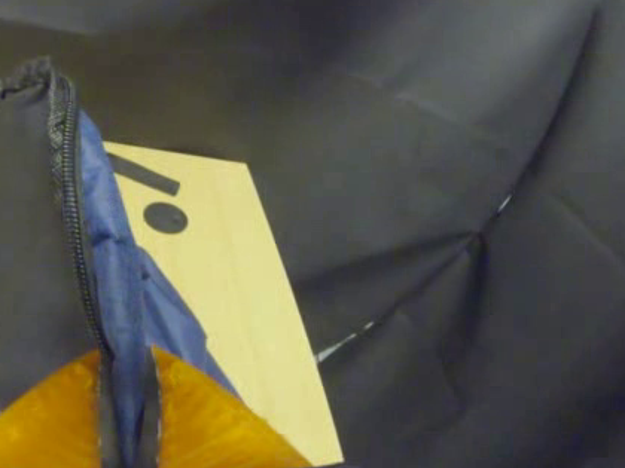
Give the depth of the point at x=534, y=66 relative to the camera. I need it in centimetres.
About 65.0 centimetres from the camera.
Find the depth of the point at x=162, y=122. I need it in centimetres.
Looks like 65.0 centimetres.
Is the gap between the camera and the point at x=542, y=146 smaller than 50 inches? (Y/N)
Y.
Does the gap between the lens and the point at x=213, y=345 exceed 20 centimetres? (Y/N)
Y.
